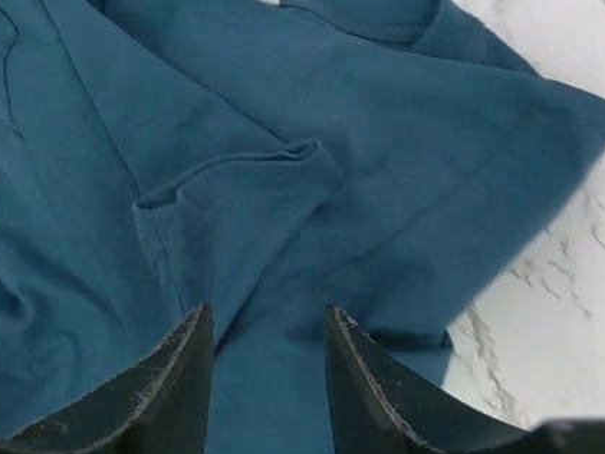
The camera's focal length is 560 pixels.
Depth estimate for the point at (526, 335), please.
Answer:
265mm
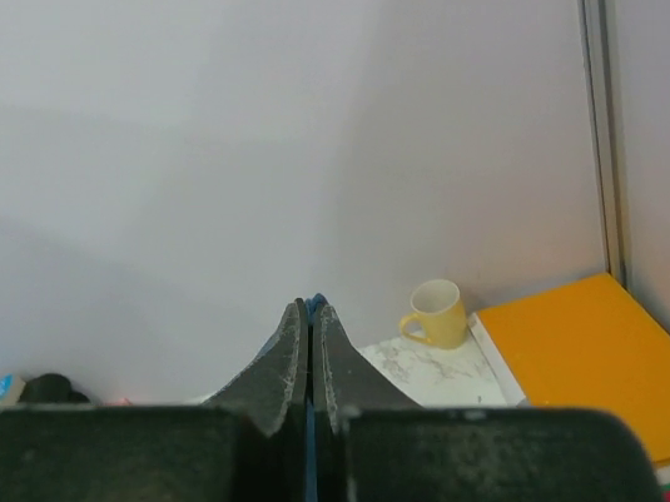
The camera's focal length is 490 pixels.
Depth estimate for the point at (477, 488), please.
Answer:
31mm
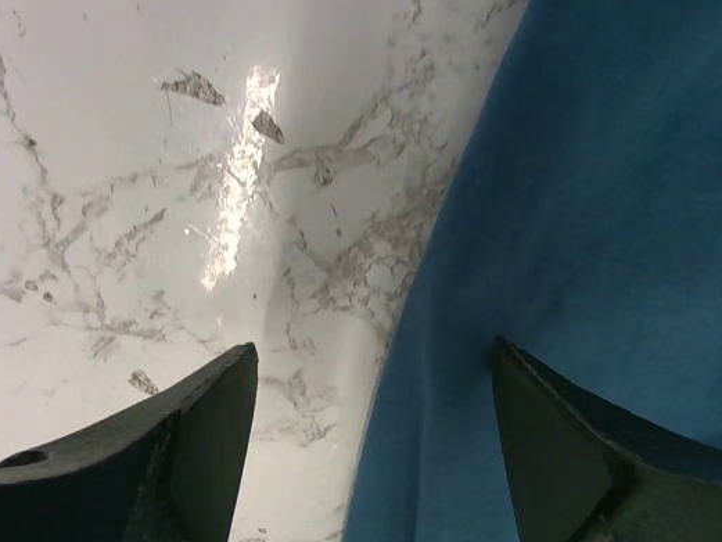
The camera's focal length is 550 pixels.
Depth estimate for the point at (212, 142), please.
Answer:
145mm
